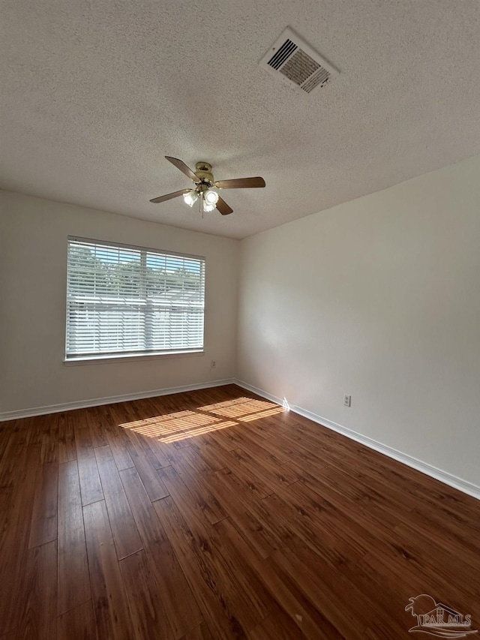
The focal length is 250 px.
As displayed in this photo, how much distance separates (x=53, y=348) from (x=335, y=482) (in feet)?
11.2

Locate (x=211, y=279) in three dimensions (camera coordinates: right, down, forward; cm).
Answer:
(-49, -69, 423)

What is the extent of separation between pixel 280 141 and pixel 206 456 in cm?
270

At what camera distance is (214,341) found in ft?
14.2

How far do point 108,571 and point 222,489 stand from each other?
81 centimetres

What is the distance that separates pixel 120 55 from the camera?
1255mm

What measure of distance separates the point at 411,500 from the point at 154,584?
1783 mm

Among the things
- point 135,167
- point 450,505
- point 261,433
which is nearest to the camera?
point 450,505

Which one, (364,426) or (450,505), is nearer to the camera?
(450,505)

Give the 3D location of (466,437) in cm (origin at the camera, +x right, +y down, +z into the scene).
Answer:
(179, 93, 195)

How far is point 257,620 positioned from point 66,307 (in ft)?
11.2

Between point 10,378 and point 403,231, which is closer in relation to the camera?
point 403,231

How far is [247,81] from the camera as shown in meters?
1.37

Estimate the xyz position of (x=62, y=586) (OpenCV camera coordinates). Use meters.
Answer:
(-0.85, 1.27, 1.18)

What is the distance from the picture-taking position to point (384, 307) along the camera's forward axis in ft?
8.05

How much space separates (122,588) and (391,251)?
3.07 meters

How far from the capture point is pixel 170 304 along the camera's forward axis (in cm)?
391

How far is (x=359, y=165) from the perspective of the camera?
6.90ft

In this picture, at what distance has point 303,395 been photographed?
327 cm

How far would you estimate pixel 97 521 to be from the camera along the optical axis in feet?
5.13

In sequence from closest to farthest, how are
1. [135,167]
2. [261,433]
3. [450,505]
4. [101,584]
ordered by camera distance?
1. [101,584]
2. [450,505]
3. [135,167]
4. [261,433]

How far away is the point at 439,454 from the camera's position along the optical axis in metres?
2.08

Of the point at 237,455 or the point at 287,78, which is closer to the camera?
the point at 287,78
